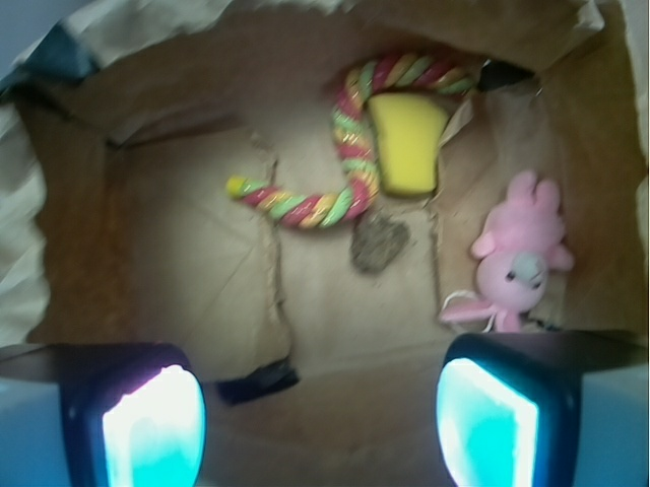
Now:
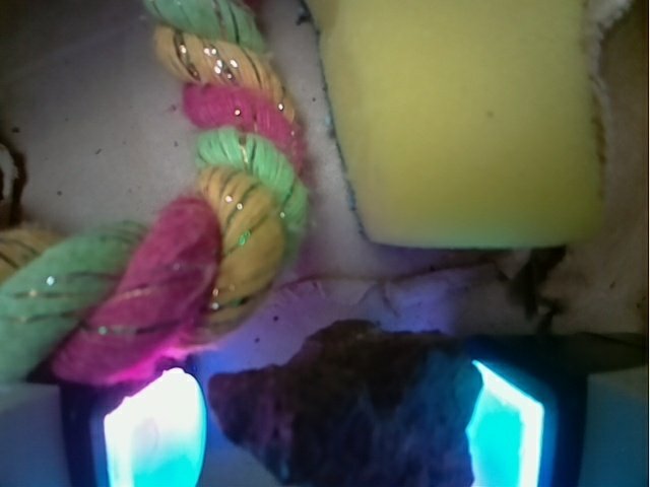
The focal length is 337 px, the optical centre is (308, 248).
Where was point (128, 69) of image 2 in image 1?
[312, 137]
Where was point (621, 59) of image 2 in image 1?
[461, 145]
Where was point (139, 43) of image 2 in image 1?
[316, 129]
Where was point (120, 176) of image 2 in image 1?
[309, 170]
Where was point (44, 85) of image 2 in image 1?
[282, 138]
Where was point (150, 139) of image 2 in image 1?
[319, 160]
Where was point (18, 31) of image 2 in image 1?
[271, 116]
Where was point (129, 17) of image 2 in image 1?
[313, 120]
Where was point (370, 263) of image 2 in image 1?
[383, 201]
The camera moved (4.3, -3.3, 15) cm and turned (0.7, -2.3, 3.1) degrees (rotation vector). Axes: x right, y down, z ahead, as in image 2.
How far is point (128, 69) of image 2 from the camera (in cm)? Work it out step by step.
Same point in image 1: (312, 137)
Lens distortion: too large to triangulate
Depth by eye ≈ 6.4 cm
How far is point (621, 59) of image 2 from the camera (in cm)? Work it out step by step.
Same point in image 1: (461, 145)
Lens distortion: too large to triangulate
Depth by eye ≈ 5.2 cm
